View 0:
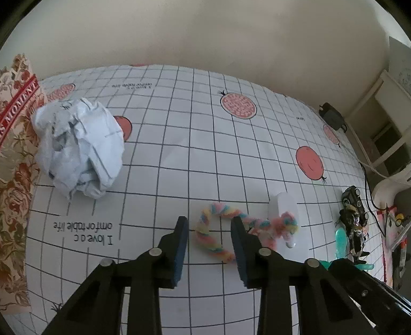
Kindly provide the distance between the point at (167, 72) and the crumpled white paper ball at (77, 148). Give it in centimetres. 23.3 cm
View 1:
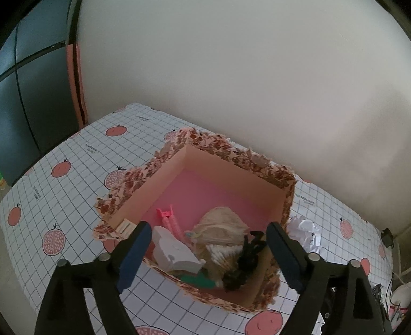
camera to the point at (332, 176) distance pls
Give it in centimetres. 43.7 cm
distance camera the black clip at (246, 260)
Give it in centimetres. 20.6 cm
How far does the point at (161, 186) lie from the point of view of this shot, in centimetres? 32.1 cm
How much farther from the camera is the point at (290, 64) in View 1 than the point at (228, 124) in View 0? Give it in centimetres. 13.1 cm
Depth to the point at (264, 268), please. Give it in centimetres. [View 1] 18.9 cm
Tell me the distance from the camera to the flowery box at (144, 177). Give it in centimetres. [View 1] 24.8 cm
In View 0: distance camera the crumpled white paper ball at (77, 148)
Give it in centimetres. 9.1 cm
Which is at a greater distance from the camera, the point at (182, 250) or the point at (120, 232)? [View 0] the point at (120, 232)
